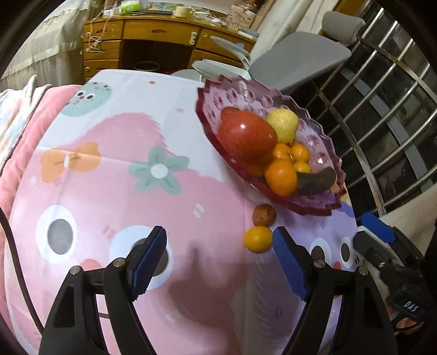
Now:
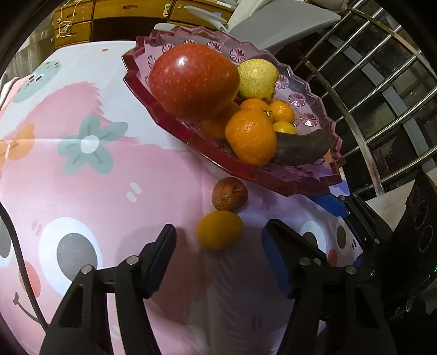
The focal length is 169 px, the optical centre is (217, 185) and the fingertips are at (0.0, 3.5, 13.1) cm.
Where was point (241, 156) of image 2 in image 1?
[275, 190]
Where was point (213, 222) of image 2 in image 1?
[254, 234]
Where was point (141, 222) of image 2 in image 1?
[204, 233]
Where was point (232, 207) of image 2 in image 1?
[266, 223]
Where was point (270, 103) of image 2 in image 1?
[292, 146]
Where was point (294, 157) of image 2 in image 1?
[308, 190]
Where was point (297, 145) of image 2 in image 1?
[311, 181]
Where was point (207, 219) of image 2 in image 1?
[249, 232]
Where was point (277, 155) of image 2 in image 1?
[297, 189]
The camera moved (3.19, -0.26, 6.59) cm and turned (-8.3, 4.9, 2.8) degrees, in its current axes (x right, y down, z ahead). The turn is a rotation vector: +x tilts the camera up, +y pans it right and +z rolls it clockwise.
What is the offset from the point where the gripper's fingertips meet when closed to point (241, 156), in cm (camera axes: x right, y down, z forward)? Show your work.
Same point in image 1: (275, 190)
Lens distortion: too large to triangulate
Estimated depth ~ 12.0 cm
Right of the camera = (x - centre x) * depth / focal length = (241 - 217) * 12.0 / 169 = 1.7 cm
Down from the camera = (y - centre y) * depth / focal length = (156 - 185) * 12.0 / 169 = -2.1 cm
Offset = (right, down, depth) - fingertips = (1.7, -2.1, 12.0) - (0.0, 3.5, 13.1) = (1.7, -5.6, -1.1) cm
Between the fingers? no
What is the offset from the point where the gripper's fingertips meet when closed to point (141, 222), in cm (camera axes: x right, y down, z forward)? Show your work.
Same point in image 1: (204, 233)
Lens distortion: too large to triangulate
Estimated depth ~ 12.2 cm
Right of the camera ~ -6.0 cm
Down from the camera ~ 2.9 cm
Offset = (right, down, depth) - fingertips = (-6.0, 2.9, 12.2) - (0.0, 3.5, 13.1) = (-6.0, -0.6, -0.9) cm
Between the fingers? no
